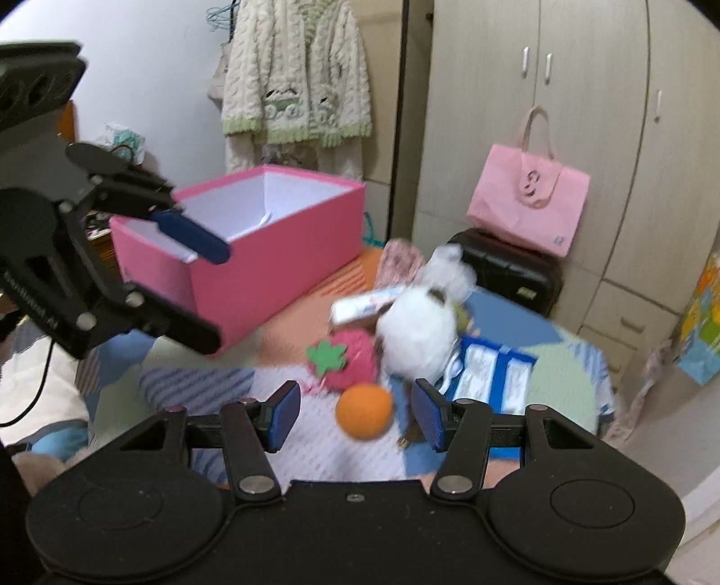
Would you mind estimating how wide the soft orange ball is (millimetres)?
Roughly 42 mm
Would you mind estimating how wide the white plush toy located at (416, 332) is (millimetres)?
Roughly 67 mm
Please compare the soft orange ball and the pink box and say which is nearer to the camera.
The soft orange ball
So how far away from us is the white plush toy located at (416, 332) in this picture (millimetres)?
Roughly 271 mm
